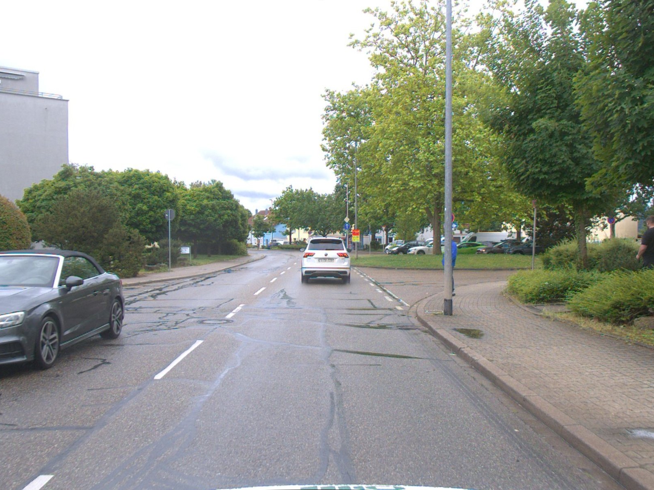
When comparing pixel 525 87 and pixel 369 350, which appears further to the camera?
pixel 525 87

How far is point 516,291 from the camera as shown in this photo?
1668cm

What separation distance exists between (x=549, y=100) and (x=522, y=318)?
683cm

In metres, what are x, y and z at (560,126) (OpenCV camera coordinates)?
(5.82, -2.82, 16.52)

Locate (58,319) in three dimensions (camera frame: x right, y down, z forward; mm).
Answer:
(-3377, 894, 8264)

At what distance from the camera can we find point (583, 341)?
927 cm

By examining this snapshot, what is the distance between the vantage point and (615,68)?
1144 centimetres

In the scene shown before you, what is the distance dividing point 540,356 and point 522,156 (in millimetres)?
10264

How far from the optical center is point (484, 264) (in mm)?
38344

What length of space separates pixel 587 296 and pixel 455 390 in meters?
6.01

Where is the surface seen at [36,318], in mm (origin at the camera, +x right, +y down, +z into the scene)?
(-3514, 847, 7948)

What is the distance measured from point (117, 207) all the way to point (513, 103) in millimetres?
17871

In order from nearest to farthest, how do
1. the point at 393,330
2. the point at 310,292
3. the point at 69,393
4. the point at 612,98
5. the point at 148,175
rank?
1. the point at 69,393
2. the point at 612,98
3. the point at 393,330
4. the point at 310,292
5. the point at 148,175

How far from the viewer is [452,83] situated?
13.2 m

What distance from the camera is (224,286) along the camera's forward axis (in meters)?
22.5

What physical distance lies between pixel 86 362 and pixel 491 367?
5067mm

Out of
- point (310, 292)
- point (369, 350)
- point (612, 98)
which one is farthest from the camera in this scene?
point (310, 292)

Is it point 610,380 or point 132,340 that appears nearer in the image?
point 610,380

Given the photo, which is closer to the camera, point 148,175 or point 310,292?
point 310,292

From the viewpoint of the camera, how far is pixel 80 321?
350 inches

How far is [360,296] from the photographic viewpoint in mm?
18141

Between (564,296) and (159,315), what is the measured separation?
26.4 feet

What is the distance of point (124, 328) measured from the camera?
10881mm
